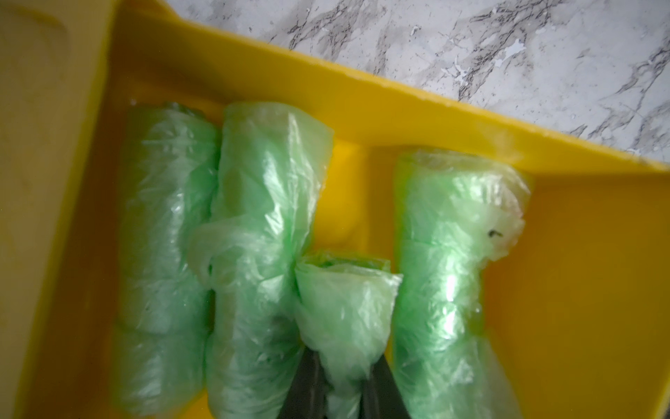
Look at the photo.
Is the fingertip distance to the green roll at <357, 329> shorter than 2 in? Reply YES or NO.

YES.

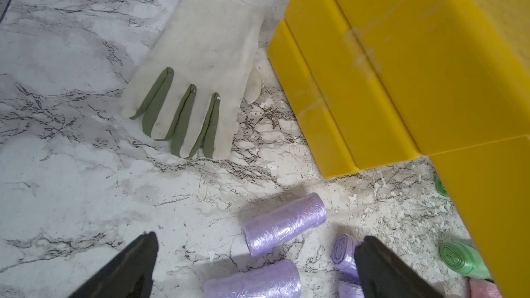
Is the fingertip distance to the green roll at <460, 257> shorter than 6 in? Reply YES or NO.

NO.

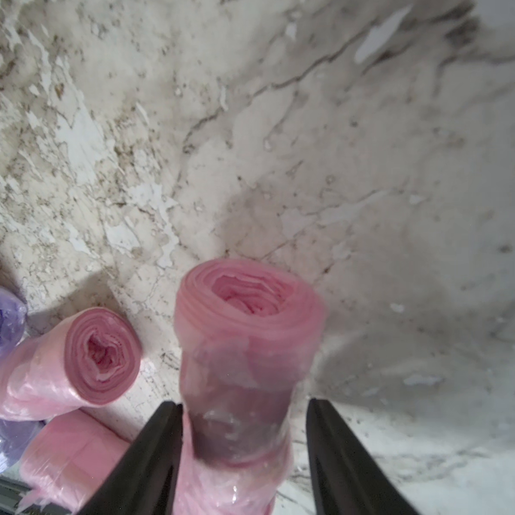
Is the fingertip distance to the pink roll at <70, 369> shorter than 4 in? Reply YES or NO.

YES.

